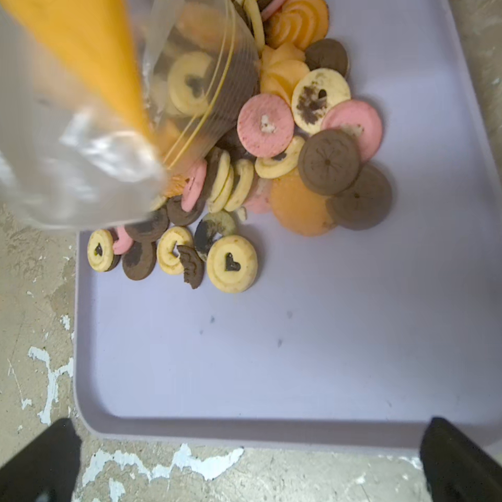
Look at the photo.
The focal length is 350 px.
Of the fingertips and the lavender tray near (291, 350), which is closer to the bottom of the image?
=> The fingertips.
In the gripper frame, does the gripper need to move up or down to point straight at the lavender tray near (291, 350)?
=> Down.
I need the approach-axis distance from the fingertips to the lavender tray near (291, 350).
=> 0.076 m.
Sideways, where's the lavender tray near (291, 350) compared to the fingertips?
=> 0.021 m right.
